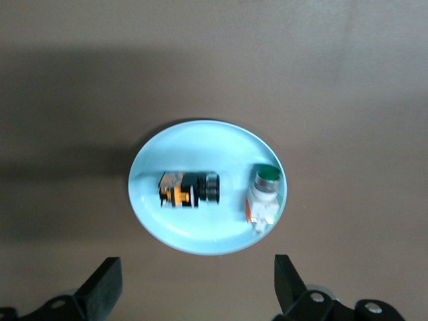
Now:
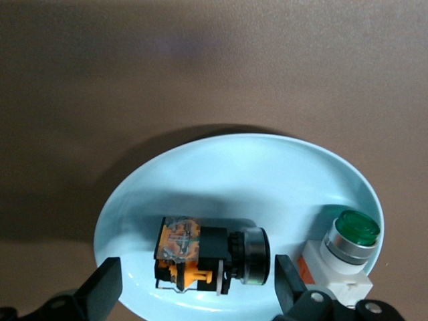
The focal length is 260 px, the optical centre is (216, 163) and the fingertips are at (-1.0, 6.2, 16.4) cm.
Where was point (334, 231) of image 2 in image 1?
[257, 176]
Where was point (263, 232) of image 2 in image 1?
[217, 175]
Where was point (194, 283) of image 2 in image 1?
[180, 204]
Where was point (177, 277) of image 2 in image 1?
[171, 199]
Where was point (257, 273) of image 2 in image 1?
[212, 196]
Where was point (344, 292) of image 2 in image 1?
[263, 210]
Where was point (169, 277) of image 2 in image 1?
[167, 199]
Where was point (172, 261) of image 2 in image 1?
[168, 188]
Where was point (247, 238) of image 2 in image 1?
[207, 178]
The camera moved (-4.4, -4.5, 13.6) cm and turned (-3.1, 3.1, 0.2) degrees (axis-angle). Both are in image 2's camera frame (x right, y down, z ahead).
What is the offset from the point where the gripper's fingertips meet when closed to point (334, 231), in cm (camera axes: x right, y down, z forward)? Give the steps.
Same point in image 1: (257, 176)
Lens distortion: small
Without the rotation = (257, 176) rotated by (3.1, -3.1, -0.2) degrees = (243, 162)
Disparity in x = 243 - 334 = -91 px
Pixels from centre = 243 - 216 = 27 px
Depth = (focal length * move right - pixels from centre * move ahead) / disparity = (260 * (-4.4) - 27 * 13.6) / (-91) = (-1144 - 367.2) / (-91) = -1511.2 / (-91) = 16.6 cm
Right of the camera = (x - centre x) * depth / focal length = (334 - 216) * 16.6 / 260 = 7.5 cm
Down from the camera = (y - centre y) * depth / focal length = (231 - 163) * 16.6 / 260 = 4.3 cm
From the fingertips = (right, down, depth) - fingertips = (7.5, 4.3, 16.6) - (-1.0, 6.2, 16.4) = (8.5, -1.9, 0.2) cm
Between the fingers? no
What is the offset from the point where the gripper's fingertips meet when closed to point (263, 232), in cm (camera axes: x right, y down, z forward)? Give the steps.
Same point in image 1: (217, 175)
Lens distortion: small
Without the rotation = (217, 175) rotated by (3.1, -3.1, -0.2) degrees = (203, 161)
Disparity in y = 161 - 232 = -71 px
Pixels from centre = 161 - 163 = -2 px
Depth = (focal length * move down - pixels from centre * move ahead) / disparity = (260 * (-4.5) - (-2) * 13.6) / (-71) = (-1170 - (-27.2)) / (-71) = -1142.8 / (-71) = 16.1 cm
Right of the camera = (x - centre x) * depth / focal length = (263 - 216) * 16.1 / 260 = 2.9 cm
Down from the camera = (y - centre y) * depth / focal length = (232 - 163) * 16.1 / 260 = 4.3 cm
From the fingertips = (right, down, depth) - fingertips = (2.9, 4.3, 16.1) - (-1.0, 6.2, 16.4) = (3.9, -1.9, -0.3) cm
Between the fingers? no
